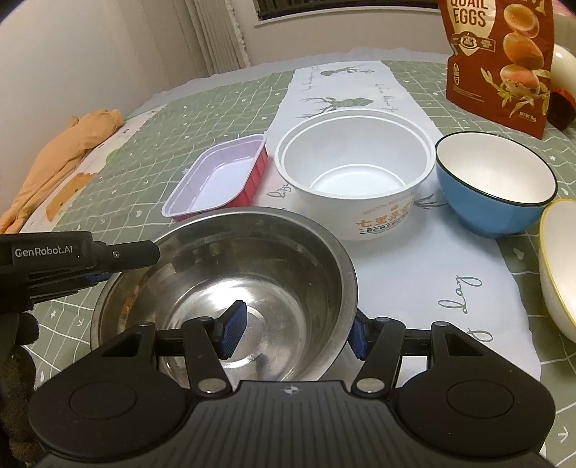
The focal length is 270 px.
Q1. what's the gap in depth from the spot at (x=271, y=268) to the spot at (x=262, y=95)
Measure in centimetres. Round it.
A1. 48 centimeters

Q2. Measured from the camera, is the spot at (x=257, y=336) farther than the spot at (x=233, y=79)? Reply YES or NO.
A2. NO

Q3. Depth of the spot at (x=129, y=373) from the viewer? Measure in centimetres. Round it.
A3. 5 centimeters

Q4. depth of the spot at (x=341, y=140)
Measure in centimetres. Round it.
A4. 29 centimeters

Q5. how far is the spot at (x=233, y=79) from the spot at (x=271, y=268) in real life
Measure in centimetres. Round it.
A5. 106 centimeters

